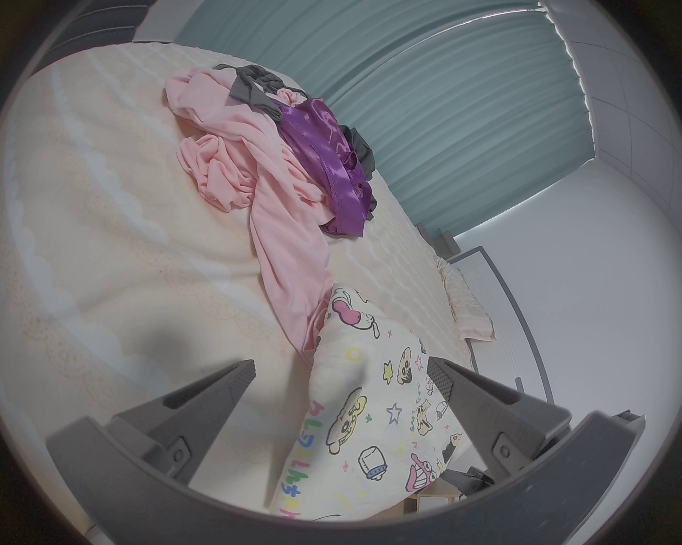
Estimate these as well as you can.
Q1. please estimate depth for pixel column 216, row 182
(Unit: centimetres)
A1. 12.4 centimetres, roughly.

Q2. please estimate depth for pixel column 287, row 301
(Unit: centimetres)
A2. 14.6 centimetres, roughly.

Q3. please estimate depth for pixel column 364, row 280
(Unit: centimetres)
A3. 28.2 centimetres, roughly.

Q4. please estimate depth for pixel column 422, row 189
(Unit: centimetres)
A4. 147.9 centimetres, roughly.

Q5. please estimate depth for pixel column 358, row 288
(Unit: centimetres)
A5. 25.9 centimetres, roughly.

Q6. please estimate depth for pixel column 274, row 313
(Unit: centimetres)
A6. 14.1 centimetres, roughly.

